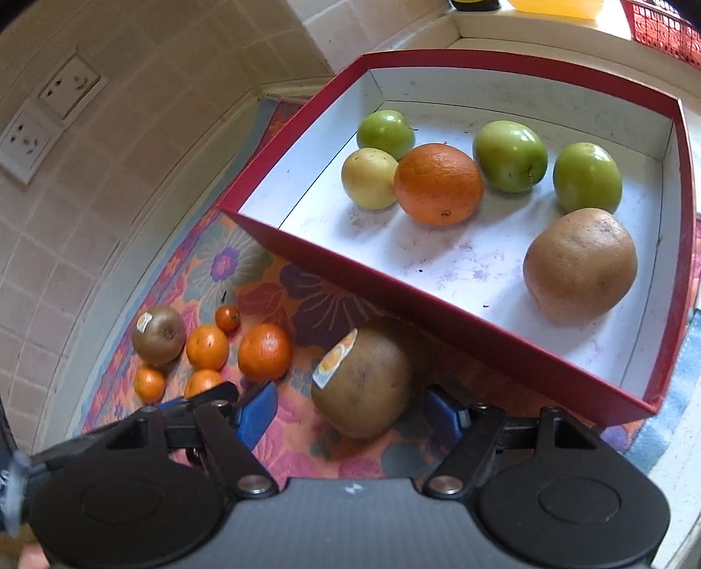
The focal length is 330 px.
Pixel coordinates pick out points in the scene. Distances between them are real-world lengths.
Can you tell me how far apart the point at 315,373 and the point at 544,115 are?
275 millimetres

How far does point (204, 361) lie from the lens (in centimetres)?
24.5

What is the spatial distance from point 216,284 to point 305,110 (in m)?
0.191

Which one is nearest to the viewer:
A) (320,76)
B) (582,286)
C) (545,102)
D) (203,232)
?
(582,286)

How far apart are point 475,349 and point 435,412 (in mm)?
62

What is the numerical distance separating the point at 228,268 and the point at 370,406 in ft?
0.744

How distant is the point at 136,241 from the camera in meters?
0.392

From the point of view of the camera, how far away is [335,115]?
281mm

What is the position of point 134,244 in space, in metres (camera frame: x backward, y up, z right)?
(-0.393, 0.099, -0.313)

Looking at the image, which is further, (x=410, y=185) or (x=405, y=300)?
(x=410, y=185)

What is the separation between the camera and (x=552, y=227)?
140mm

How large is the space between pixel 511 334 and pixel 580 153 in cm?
13.5

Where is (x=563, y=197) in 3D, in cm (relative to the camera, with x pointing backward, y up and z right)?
(-16.8, 7.3, 13.5)

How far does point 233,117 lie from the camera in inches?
15.99

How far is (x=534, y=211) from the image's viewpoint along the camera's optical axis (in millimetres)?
193

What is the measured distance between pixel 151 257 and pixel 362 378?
1.367 feet

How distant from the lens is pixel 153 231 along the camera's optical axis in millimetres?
405

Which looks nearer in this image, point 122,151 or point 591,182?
point 591,182

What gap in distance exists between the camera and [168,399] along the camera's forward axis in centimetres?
28.2

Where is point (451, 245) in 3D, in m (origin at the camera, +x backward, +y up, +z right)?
(-0.212, 0.045, 0.068)

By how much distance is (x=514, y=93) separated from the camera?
0.207m

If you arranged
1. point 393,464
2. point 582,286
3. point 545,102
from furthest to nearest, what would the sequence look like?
point 545,102 → point 393,464 → point 582,286
